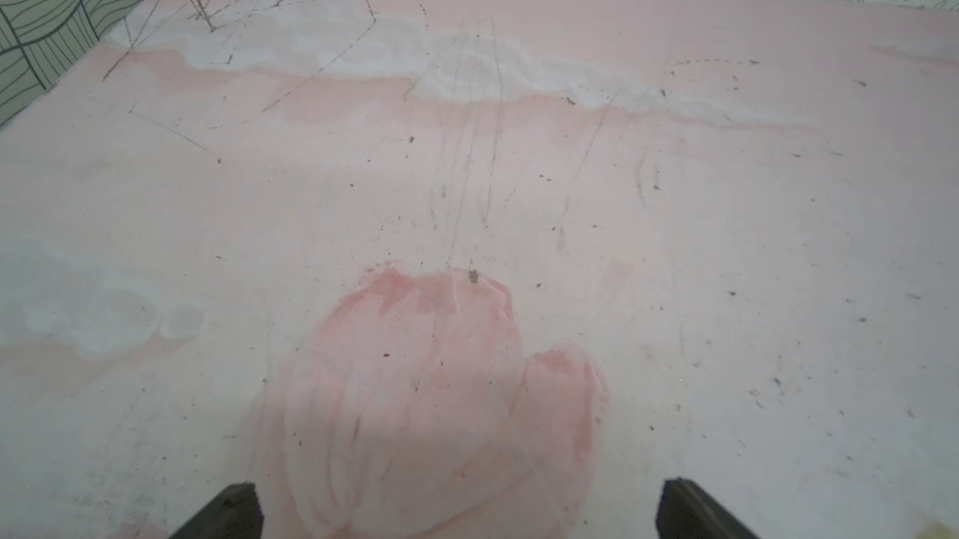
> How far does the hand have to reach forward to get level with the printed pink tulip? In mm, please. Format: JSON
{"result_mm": 50}
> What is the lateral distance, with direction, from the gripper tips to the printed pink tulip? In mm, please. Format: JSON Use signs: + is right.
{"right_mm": -12}
